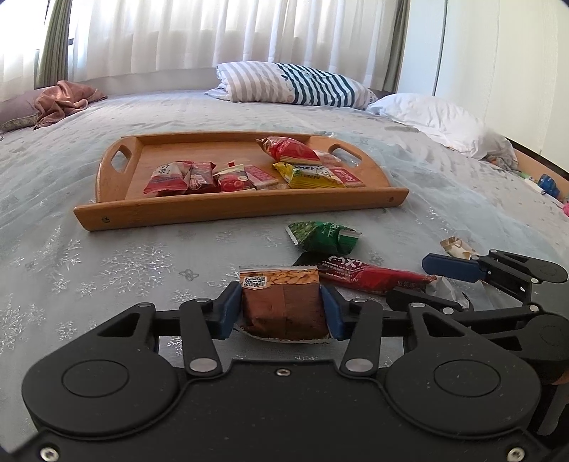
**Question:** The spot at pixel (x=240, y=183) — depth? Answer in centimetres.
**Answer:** Approximately 27.1 centimetres

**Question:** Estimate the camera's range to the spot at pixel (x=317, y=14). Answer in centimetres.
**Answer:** Approximately 134.6 centimetres

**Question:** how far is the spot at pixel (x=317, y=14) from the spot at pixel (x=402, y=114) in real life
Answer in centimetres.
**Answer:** Approximately 93.0 centimetres

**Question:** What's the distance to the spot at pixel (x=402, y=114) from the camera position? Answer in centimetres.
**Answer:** Approximately 118.6 centimetres

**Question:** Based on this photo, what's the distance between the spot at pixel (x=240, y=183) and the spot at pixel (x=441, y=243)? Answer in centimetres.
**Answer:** Approximately 22.7 centimetres

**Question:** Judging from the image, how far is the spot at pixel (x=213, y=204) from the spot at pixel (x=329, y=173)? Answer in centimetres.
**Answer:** Approximately 15.1 centimetres

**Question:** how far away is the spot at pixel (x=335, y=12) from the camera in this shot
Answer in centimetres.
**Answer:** Approximately 136.0 centimetres

